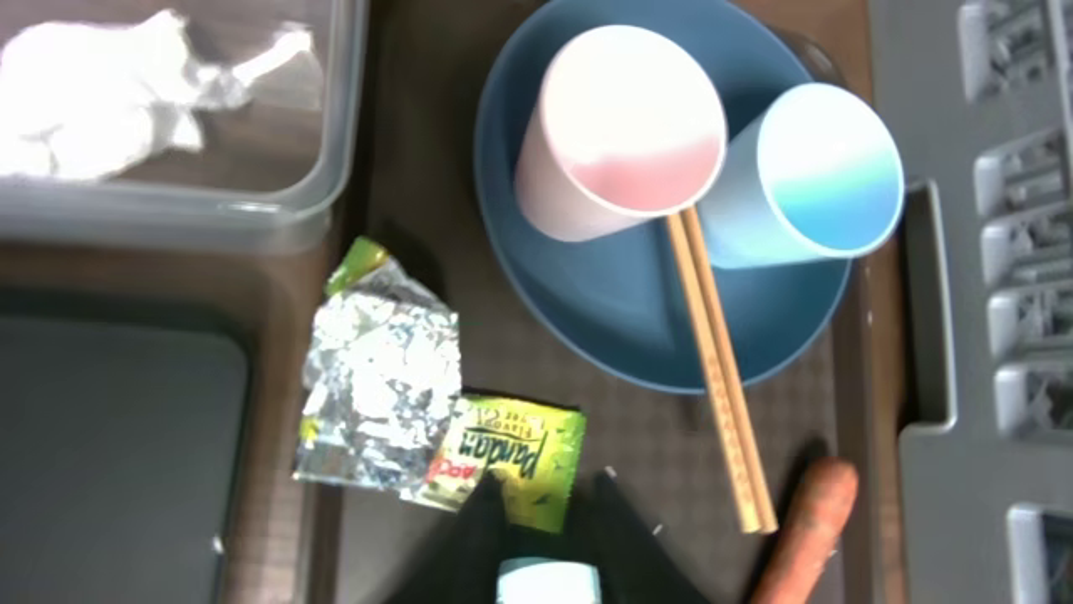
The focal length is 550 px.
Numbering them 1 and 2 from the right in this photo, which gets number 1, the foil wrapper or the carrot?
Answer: the carrot
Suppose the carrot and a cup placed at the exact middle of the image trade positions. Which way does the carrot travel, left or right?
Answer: left
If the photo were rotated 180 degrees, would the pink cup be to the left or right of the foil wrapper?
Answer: left
